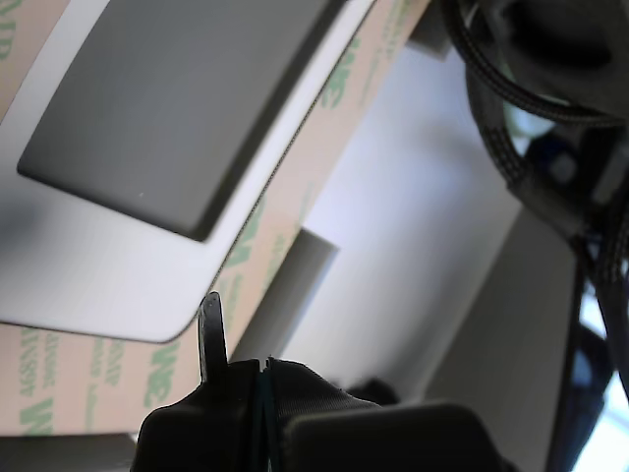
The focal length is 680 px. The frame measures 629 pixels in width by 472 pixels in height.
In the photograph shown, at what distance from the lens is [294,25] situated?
0.591 feet

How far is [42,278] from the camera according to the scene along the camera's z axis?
14.3 centimetres

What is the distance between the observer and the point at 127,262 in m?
0.166

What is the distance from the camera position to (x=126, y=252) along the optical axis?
0.540 ft
